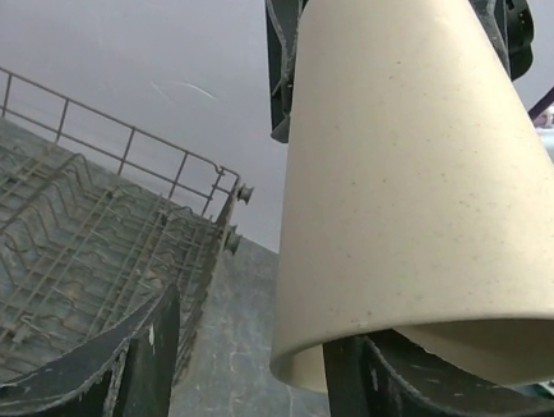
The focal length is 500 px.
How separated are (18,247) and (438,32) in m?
0.550

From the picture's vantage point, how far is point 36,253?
1.866ft

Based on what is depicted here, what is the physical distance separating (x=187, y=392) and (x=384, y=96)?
0.459 meters

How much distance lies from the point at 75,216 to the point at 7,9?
342mm

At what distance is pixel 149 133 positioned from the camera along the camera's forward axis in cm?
79.1

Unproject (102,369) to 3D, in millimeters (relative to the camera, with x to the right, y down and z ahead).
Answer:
(-30, 27, 83)

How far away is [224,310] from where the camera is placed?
64.3 cm

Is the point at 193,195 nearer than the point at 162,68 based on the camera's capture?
No

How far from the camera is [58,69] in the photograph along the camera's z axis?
2.519 ft

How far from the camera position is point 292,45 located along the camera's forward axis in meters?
0.225

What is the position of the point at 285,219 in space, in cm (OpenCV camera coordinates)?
(0.2, 0.3, 14.1)

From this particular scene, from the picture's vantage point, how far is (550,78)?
71.6 cm

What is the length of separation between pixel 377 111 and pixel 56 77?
2.500ft

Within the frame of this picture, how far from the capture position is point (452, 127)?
0.401ft

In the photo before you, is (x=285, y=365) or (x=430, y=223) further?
(x=285, y=365)

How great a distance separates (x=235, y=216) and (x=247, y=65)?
25.1cm

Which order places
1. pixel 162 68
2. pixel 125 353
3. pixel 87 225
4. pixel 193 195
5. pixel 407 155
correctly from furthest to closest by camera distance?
1. pixel 193 195
2. pixel 162 68
3. pixel 87 225
4. pixel 407 155
5. pixel 125 353

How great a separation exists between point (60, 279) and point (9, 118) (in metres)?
0.358

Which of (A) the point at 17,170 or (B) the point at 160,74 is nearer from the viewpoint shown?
(A) the point at 17,170

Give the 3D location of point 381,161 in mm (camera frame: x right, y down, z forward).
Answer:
(25, -11, 122)

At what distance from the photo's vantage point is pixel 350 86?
5.54 inches

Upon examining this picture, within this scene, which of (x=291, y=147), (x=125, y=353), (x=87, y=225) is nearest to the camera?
(x=125, y=353)

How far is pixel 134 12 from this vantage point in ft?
2.360
